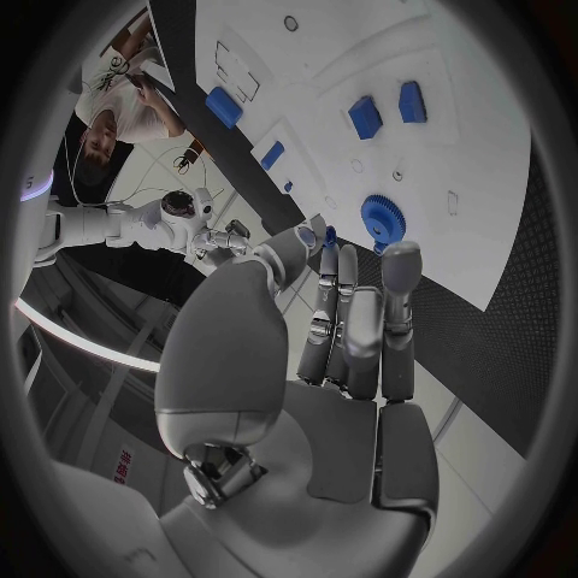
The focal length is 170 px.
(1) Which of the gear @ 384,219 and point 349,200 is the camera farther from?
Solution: Point 349,200 lies farther out.
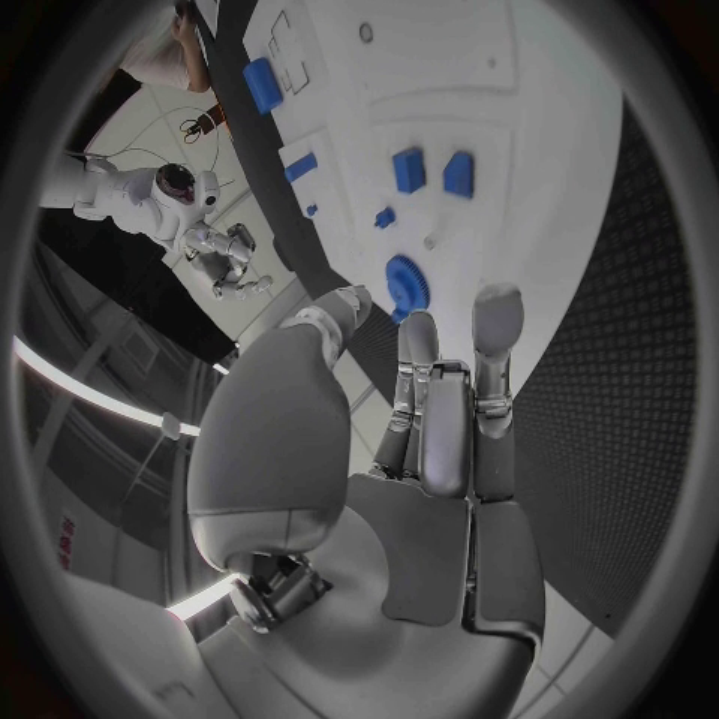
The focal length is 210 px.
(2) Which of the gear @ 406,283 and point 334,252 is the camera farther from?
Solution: Point 334,252 lies farther out.
